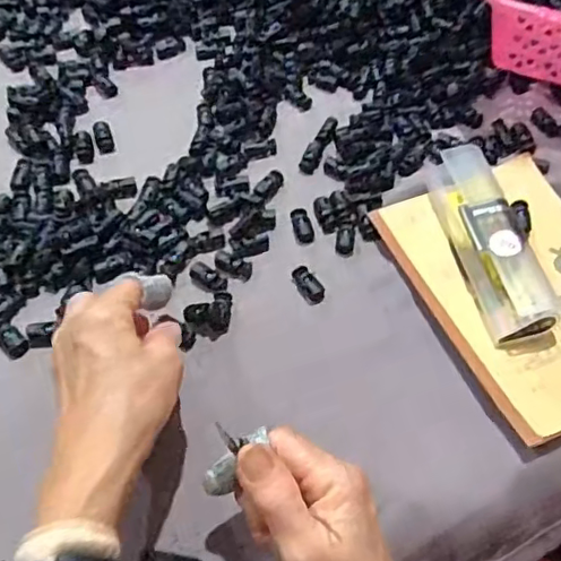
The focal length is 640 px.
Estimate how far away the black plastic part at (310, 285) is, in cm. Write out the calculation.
Endpoints: (294, 268), (322, 302)
Actual size ≈ 3.1 cm
Size in the image = sqrt((322 - 294)^2 + (302 - 268)^2) = 44 px
Depth = focal length * actual size / size in the image = 640 * 3.1 / 44 = 45.1 cm
